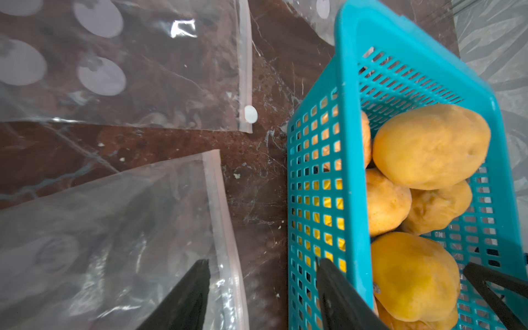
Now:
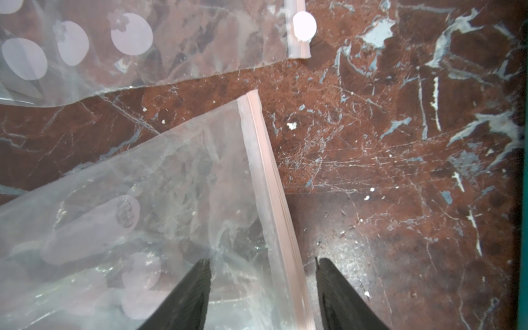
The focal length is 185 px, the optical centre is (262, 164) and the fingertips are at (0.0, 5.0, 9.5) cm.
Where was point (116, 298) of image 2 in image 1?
out of view
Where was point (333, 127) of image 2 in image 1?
[263, 179]
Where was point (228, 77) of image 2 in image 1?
[192, 132]
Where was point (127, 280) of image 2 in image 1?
out of view
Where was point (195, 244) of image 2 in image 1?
[141, 278]
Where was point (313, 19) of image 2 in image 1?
[256, 111]
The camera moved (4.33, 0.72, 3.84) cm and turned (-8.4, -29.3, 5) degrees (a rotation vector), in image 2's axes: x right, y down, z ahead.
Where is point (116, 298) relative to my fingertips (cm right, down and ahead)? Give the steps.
In image 1: out of view, so can't triangulate
Depth by eye: about 11.8 cm
Right of the camera: about -9.4 cm
Down from the camera: about 8.1 cm
Offset = (right, down, depth) - fingertips = (-9.4, 8.1, 11.8) - (0.0, 5.0, 9.5) = (-9.4, 3.1, 2.3) cm
Between the fingers? no
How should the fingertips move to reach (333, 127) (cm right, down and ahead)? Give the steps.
In image 1: (263, 179)
Lens distortion: small
Without the rotation = (263, 179) rotated by (8.4, 29.3, -5) degrees = (367, 147)
Parallax in x = 367 - 333 = 34 px
Pixels from centre = 367 - 262 = 105 px
Depth = (focal length * move right - pixels from centre * move ahead) / parallax = (185 * 4.33 - 105 * 3.84) / 34 = (801.05 - 403.2) / 34 = 397.85 / 34 = 11.7 cm
Right of the camera = (x - centre x) * depth / focal length = (333 - 262) * 11.7 / 185 = 4.5 cm
Down from the camera = (y - centre y) * depth / focal length = (127 - 164) * 11.7 / 185 = -2.3 cm
Offset = (right, down, depth) - fingertips = (4.5, -2.3, 11.7) - (0.0, 5.0, 9.5) = (4.5, -7.3, 2.2) cm
Between the fingers? no
